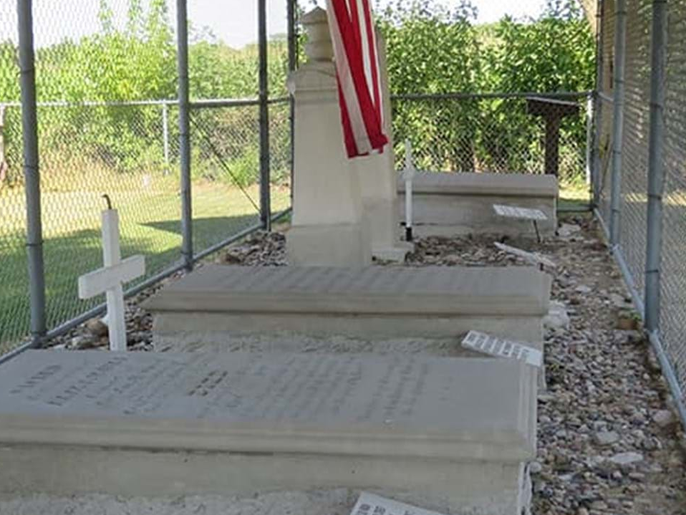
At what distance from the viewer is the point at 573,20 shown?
19.0 meters

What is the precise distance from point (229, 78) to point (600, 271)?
24.9 ft

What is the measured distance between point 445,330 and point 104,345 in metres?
2.34

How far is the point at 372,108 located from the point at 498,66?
10903 mm

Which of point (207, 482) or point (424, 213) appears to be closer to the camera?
point (207, 482)

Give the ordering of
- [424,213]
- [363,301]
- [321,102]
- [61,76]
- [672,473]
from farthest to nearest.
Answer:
1. [424,213]
2. [61,76]
3. [321,102]
4. [363,301]
5. [672,473]

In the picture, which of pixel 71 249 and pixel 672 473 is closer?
pixel 672 473

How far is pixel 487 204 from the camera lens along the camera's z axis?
36.3 ft

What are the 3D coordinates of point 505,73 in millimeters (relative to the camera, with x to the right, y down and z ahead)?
(2425, -2742, 17421)

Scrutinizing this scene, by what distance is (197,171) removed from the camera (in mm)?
14736

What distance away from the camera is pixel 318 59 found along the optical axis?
26.7 feet

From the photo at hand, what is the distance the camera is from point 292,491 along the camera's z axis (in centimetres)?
366

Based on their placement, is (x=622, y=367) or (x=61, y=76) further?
(x=61, y=76)

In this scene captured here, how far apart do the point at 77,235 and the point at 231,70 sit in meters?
4.55

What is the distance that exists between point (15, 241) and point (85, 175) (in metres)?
1.07

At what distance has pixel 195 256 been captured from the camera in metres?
9.75

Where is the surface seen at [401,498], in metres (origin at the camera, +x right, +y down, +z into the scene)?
(0.18, 0.76, 3.61)

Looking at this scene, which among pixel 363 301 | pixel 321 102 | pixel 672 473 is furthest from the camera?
pixel 321 102

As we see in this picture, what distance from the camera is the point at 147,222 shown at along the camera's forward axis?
1283 centimetres

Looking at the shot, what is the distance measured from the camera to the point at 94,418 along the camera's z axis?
12.3 ft

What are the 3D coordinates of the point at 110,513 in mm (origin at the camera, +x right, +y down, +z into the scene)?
(-769, 845, 3761)

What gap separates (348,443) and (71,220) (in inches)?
363

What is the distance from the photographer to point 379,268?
678 centimetres
